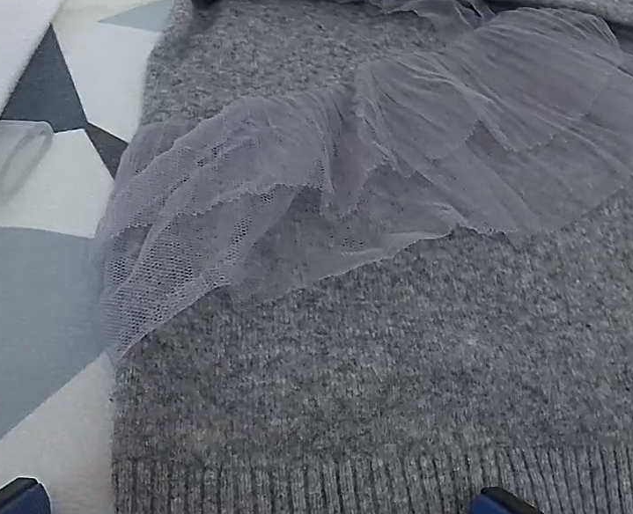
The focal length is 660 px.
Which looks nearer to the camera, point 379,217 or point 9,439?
point 9,439

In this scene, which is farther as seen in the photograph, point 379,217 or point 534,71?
point 534,71

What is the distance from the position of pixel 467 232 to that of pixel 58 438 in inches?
5.21

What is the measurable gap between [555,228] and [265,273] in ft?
0.320

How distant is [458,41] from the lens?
271mm

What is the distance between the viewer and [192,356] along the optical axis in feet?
0.534

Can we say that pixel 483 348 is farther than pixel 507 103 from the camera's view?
No

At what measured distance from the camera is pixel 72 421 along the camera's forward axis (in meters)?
0.155

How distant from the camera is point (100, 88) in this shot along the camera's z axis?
251 mm

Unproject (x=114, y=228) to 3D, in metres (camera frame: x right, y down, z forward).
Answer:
(-0.059, -0.009, 0.187)

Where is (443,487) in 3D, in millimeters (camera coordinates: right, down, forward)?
(31, 54, 149)

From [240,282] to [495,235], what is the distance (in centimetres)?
8.1

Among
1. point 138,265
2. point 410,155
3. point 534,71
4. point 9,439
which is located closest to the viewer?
point 9,439

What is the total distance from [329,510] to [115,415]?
0.057 meters

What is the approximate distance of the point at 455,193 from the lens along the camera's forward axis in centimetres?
20.8

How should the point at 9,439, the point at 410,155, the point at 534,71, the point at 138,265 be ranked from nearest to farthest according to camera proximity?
1. the point at 9,439
2. the point at 138,265
3. the point at 410,155
4. the point at 534,71

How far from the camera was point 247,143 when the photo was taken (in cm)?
20.6

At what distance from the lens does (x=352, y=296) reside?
181mm

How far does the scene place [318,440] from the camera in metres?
0.153

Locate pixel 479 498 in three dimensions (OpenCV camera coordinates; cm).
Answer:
(3.6, 5.1, 13.2)

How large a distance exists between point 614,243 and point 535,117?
0.061 m

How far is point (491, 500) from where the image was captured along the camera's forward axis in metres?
0.127

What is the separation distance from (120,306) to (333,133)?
9.5 cm
